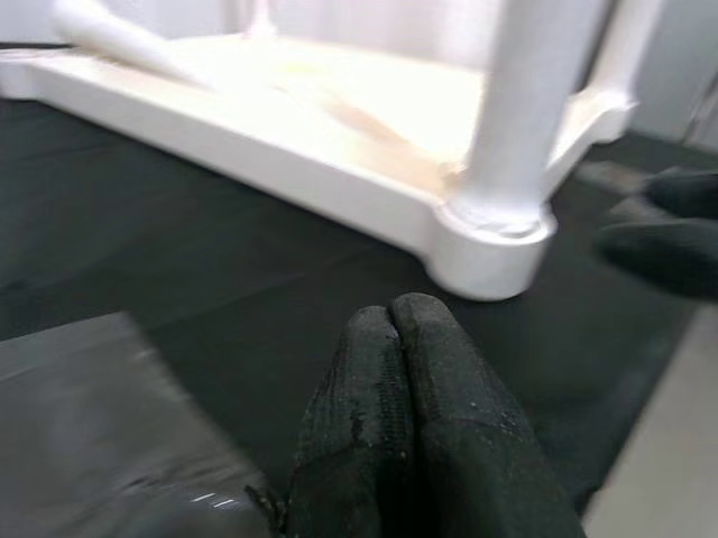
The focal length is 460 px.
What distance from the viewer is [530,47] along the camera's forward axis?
0.601 ft

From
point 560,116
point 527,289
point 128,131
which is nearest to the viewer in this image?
point 560,116

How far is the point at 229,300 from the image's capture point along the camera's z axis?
228mm

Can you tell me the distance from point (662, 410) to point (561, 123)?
0.132 meters

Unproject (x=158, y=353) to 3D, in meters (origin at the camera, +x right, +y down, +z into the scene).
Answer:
(-0.087, 0.036, 0.193)

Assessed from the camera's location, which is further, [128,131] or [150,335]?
[128,131]

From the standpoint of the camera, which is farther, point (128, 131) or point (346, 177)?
point (128, 131)

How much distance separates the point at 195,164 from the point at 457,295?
236 mm

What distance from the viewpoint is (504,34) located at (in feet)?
0.621

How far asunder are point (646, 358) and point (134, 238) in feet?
0.933

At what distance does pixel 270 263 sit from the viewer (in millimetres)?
256

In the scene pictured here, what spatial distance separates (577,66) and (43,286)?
0.868 ft

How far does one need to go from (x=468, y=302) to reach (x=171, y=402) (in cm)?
14.9

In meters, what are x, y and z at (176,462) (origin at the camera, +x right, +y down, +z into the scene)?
(-0.062, 0.064, 0.151)

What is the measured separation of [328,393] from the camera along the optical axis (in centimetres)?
6.8

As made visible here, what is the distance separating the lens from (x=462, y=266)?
23.2cm

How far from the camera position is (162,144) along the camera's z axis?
1.220 feet

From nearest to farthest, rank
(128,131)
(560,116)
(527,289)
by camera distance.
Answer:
(560,116) → (527,289) → (128,131)

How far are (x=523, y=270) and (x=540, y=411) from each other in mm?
72

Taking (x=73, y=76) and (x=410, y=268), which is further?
(x=73, y=76)

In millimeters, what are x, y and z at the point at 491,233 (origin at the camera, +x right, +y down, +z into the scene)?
(62, -17, 221)

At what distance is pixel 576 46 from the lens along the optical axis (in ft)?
0.574

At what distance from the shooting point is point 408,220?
0.857ft
